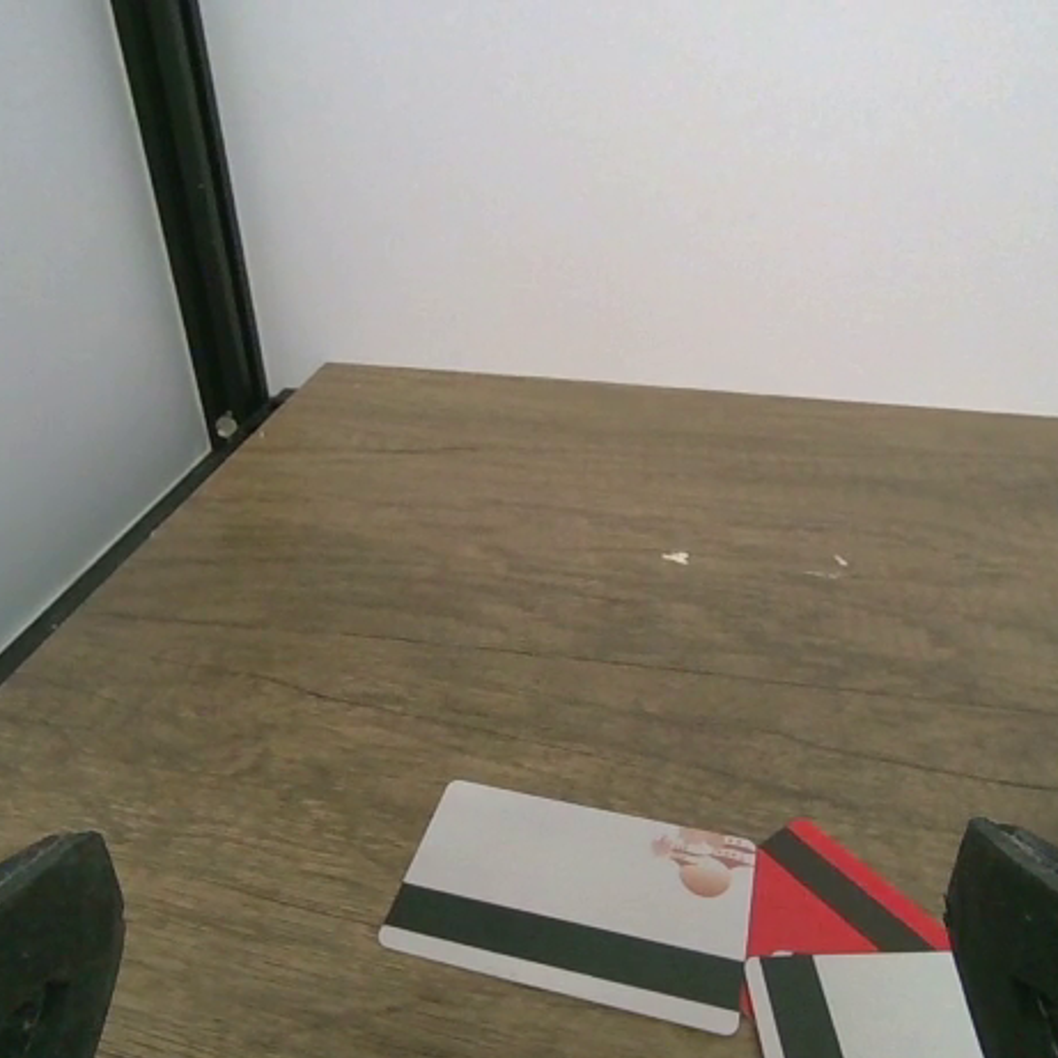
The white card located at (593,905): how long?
8.6 cm
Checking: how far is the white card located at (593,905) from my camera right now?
22.4 cm
